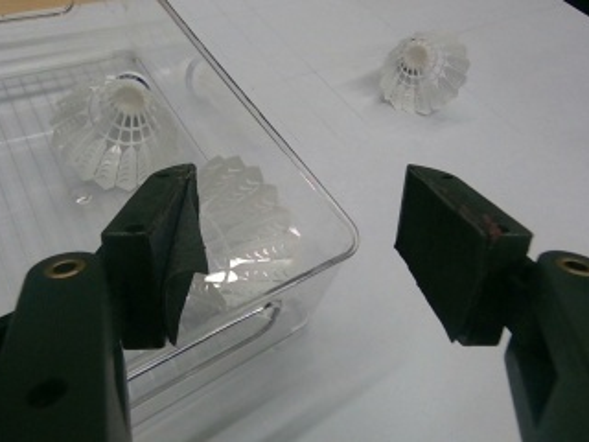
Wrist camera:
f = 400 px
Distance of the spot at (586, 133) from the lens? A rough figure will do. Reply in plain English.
Approximately 354 millimeters.
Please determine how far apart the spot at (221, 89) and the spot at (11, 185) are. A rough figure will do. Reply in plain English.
The distance is about 135 millimeters.
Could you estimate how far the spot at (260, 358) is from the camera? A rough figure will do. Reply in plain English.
I'd estimate 189 millimeters.
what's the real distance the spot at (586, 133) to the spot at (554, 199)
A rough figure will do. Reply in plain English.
Roughly 105 millimeters.
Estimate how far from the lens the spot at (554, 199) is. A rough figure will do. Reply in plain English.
Roughly 296 millimeters from the viewpoint.
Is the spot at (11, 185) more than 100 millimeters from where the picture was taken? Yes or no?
yes
